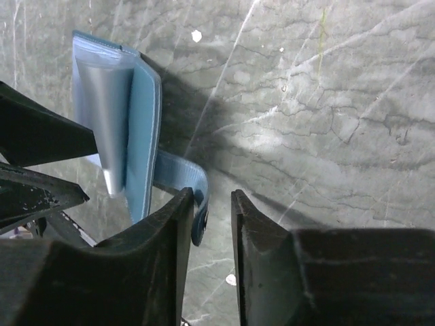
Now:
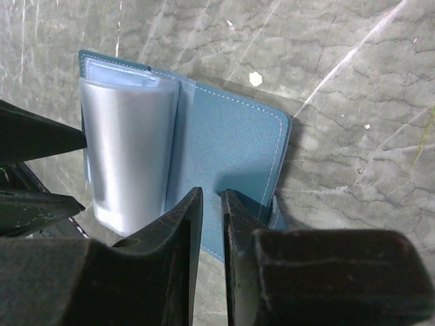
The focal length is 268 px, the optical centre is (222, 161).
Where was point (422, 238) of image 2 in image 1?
[339, 133]
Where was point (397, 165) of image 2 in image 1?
[308, 75]
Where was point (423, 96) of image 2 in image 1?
[313, 13]
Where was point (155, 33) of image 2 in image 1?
[118, 20]
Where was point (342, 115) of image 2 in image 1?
[262, 46]
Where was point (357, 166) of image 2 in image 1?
[281, 86]
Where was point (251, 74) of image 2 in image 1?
[192, 33]
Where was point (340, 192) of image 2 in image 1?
[272, 113]
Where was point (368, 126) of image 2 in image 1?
[281, 49]
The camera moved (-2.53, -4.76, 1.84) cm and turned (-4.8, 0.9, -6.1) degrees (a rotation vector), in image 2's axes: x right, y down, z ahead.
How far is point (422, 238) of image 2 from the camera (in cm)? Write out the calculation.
Same point in image 1: (339, 133)
Lens distortion: small
Without the rotation = (339, 133) rotated by (4.8, -0.9, 6.1) degrees = (339, 123)
Disparity in y = 123 − 238 = -115 px
Pixels from centre = 123 − 161 = -38 px
Depth = (focal length × move down − pixels from centre × move ahead) / disparity = (268 × (-4.76) − (-38) × 1.84) / (-115) = (-1275.68 − (-69.92)) / (-115) = -1205.76 / (-115) = 10.5 cm
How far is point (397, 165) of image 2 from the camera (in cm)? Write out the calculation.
Same point in image 1: (308, 75)
Lens distortion: small
Without the rotation = (308, 75) rotated by (4.8, -0.9, 6.1) degrees = (316, 60)
Disparity in y = 60 − 165 = -105 px
Pixels from centre = 60 − 161 = -101 px
Depth = (focal length × move down − pixels from centre × move ahead) / disparity = (268 × (-4.76) − (-101) × 1.84) / (-105) = (-1275.68 − (-185.84)) / (-105) = -1089.84 / (-105) = 10.4 cm
